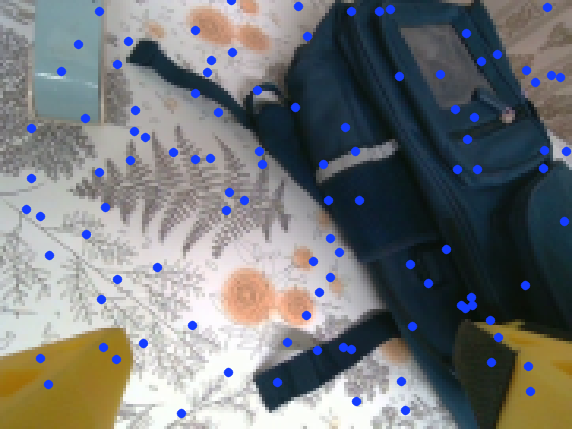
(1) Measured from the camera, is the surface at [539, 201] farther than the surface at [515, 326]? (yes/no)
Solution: Yes
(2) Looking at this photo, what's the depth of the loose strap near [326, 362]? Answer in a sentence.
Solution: As far as I can tell, the loose strap near [326, 362] is 0.253 meters from the camera.
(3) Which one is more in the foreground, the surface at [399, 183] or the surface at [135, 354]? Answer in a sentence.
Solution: Of the surface at [399, 183] and the surface at [135, 354], the shallower in depth is the surface at [135, 354].
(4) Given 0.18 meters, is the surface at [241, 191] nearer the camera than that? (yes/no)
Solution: No
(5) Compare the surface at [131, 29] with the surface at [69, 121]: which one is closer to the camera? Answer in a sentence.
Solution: Of the surface at [131, 29] and the surface at [69, 121], the shallower in depth is the surface at [69, 121].
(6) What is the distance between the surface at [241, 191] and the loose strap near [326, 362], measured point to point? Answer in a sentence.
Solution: The loose strap near [326, 362] lies at a distance from the surface at [241, 191] of about 0.144 meters.
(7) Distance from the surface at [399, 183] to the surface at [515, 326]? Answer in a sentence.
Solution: A string stretched from the surface at [515, 326] to the surface at [399, 183] would measure 0.122 meters.
